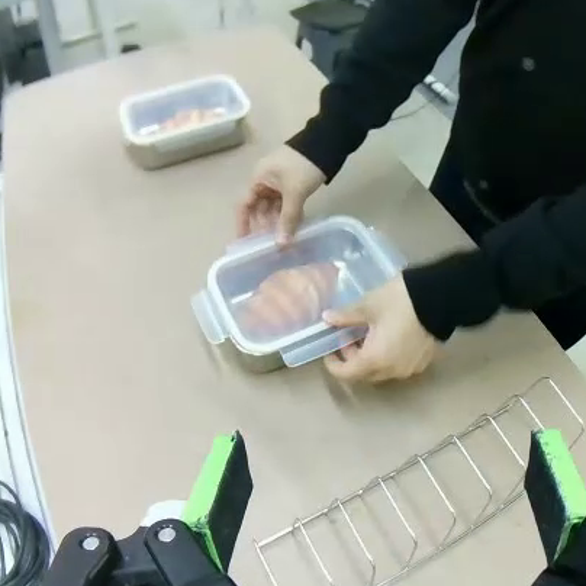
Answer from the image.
length the croissant at (289, 300) please
Measure in inches.
=> 4.5 inches
Guess how far the croissant at (289, 300) is from the lens. Measure in inches.
=> 21.7 inches
